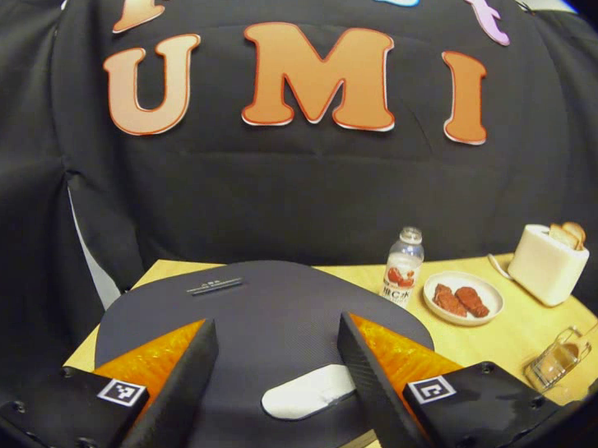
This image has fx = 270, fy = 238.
I want to know how far point <343, 190> is from the camera. No need to be exact. It's roughly 25 inches from the lens.
Compared with point <230, 62>, is point <309, 375> closer to the camera? Yes.
Tell me how far into the scene point <94, 144> sits, measured from the camera. No need to be exact. Approximately 23 inches.
Depth to point <210, 151>, please. No need to be exact. Its depth is about 24 inches.
dist point <309, 375> to point <343, 190>? No need to be exact. Straight line: 22 inches.
From the camera, how far is point <486, 125>? No need to be exact. The camera is 22 inches from point <486, 125>.
please estimate depth for point <68, 94>
No need to be exact. Estimated at 19 inches.
